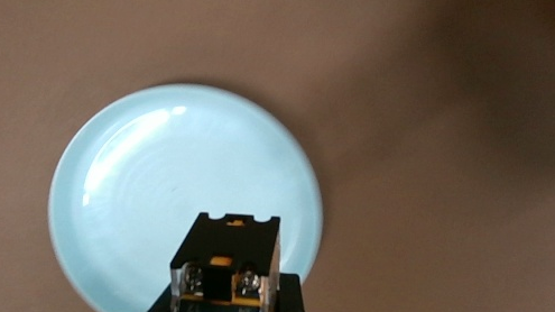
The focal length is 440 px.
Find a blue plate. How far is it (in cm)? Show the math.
Position in the image: (178, 176)
Edges: (49, 222), (311, 167)
Size in the image = √((311 − 49)² + (222 − 167)²) = 268 px
Physical size ≈ 18.5 cm
Depth = focal length × physical size ÷ size in the image = 440 × 18.5 ÷ 268 = 30.4 cm
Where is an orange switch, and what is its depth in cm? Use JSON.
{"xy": [224, 282], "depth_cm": 12.1}
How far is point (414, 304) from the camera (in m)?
0.334
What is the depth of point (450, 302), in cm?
33.4
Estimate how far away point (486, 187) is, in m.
0.315
